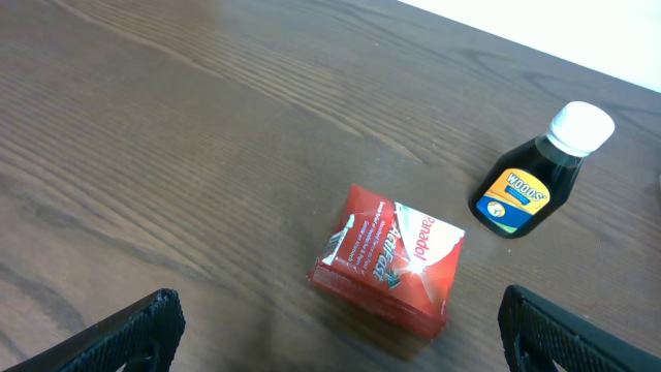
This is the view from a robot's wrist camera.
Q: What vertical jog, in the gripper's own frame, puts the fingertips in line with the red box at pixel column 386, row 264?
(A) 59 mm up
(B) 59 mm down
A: B
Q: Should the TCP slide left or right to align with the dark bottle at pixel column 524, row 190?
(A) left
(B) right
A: B
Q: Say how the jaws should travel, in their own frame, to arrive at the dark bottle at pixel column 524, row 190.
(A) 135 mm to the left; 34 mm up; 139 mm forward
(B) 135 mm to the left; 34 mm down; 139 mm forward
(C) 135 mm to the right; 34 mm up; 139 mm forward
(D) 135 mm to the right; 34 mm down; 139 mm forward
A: D
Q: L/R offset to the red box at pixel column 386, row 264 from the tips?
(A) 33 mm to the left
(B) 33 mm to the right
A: B
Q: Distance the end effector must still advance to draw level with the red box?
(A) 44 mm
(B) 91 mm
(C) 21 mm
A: B
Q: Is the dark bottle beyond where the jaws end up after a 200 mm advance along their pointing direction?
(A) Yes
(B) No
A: B
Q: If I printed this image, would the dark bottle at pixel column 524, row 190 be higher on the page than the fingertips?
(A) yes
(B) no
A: A
